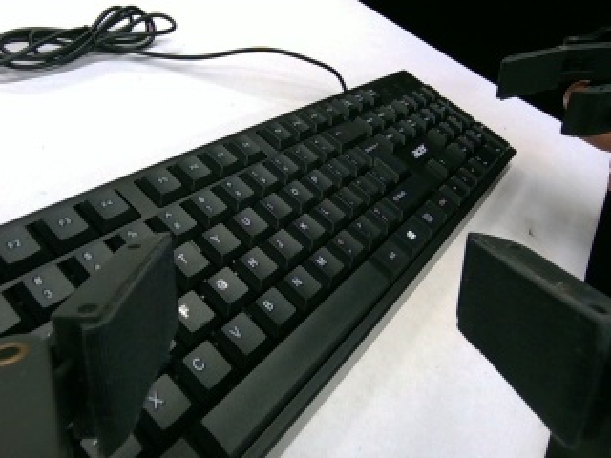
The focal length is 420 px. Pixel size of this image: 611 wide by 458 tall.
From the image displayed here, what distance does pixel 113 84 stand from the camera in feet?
0.861

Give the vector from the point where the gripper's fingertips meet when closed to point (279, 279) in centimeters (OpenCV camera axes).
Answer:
(-1.6, 1.5, 7.2)

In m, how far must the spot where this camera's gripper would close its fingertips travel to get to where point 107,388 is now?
0.063

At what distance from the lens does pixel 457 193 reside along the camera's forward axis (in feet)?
0.926

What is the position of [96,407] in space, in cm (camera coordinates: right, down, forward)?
(-3.4, 2.9, 6.5)

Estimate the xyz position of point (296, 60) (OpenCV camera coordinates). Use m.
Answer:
(-0.008, -0.153, 0.374)

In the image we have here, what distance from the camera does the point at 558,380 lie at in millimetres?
73

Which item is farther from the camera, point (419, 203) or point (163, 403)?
point (419, 203)

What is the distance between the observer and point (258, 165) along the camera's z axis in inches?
8.80

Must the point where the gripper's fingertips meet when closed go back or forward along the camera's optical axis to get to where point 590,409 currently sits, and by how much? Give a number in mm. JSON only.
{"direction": "back", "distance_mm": 46}

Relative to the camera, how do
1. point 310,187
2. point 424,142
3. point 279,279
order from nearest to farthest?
point 279,279 → point 310,187 → point 424,142

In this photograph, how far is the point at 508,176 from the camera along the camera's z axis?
366 mm

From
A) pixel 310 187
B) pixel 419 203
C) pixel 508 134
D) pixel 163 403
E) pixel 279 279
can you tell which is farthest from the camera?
pixel 508 134

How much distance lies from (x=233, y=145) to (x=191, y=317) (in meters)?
0.108

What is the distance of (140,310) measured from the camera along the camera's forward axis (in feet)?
0.251

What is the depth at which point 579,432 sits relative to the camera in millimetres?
70

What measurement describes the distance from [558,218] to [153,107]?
1.057ft

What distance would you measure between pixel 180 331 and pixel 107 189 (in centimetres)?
7.5

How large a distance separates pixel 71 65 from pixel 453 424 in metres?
0.300

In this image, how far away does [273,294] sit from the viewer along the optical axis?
0.174 meters

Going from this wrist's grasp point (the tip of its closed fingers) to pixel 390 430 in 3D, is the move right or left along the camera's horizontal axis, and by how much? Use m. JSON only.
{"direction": "right", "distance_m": 0.032}

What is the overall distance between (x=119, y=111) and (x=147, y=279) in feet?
0.670

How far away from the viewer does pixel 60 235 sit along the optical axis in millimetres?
153

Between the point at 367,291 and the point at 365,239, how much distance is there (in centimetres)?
3.2

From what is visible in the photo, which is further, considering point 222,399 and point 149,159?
point 149,159

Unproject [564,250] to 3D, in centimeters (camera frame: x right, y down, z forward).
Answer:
(19.2, 1.6, 31.7)
